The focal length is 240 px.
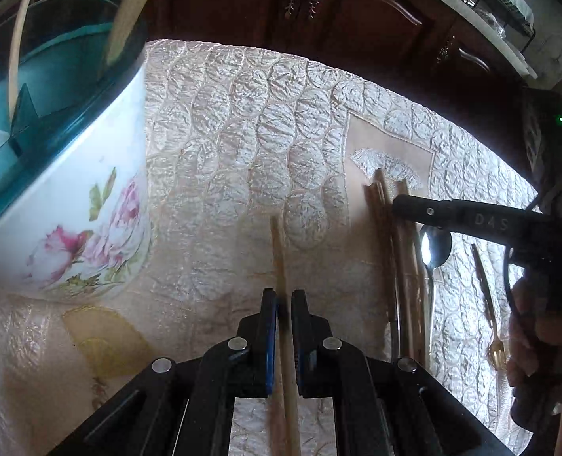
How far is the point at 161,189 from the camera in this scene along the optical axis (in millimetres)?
155

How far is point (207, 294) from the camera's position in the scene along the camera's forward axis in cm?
13.2

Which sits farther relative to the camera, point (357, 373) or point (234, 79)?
point (234, 79)

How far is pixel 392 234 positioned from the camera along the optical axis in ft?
0.579

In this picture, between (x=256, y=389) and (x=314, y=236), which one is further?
(x=314, y=236)

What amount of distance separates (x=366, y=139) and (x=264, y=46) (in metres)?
0.528

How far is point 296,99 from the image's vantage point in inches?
7.25

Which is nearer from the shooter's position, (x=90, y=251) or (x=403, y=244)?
(x=90, y=251)

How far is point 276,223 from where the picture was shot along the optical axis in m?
0.162

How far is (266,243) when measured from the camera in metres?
0.154

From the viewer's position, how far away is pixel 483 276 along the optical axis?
19.0 centimetres

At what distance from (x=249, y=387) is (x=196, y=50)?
0.785ft

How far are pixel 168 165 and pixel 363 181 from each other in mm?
155

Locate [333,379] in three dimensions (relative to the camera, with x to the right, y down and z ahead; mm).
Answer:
(16, 47, 63)

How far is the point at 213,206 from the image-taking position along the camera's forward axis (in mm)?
158

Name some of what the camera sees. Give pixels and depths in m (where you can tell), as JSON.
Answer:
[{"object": "white floral utensil holder", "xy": [86, 202], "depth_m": 0.052}, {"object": "small gold fork", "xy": [490, 309]}, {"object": "wooden chopstick", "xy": [279, 254], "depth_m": 0.153}, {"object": "metal spoon", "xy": [435, 246], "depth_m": 0.175}]

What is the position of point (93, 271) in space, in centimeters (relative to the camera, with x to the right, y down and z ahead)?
(-7.5, 1.6, 7.6)

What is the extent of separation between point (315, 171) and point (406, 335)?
13.9cm
